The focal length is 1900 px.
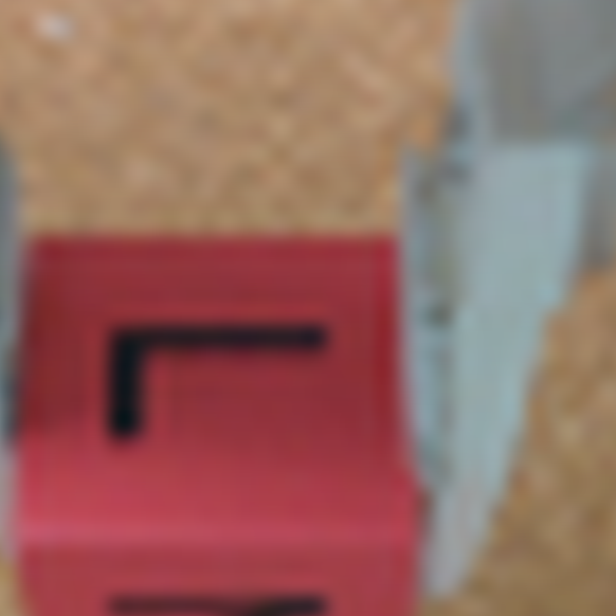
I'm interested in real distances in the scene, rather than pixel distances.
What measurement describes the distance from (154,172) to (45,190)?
0.025m

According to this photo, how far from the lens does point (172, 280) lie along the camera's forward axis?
18.3cm

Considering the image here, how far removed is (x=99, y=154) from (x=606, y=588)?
153 mm

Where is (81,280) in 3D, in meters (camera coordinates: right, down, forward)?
(-0.022, -0.003, 0.183)

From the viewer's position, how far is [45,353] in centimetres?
18.0

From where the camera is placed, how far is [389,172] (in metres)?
0.435

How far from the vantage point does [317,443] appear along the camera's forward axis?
0.176 m

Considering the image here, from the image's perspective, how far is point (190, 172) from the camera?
43.6 cm

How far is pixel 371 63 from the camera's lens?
45.0cm

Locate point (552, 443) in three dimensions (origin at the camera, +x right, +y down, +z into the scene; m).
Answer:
(0.051, 0.029, 0.398)

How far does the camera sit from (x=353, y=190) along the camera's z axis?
0.433 m

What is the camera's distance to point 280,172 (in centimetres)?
43.5

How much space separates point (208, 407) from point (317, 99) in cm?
27.4

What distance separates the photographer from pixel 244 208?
0.431 metres

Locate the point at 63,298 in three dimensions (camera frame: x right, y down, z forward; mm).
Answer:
(-23, -1, 183)
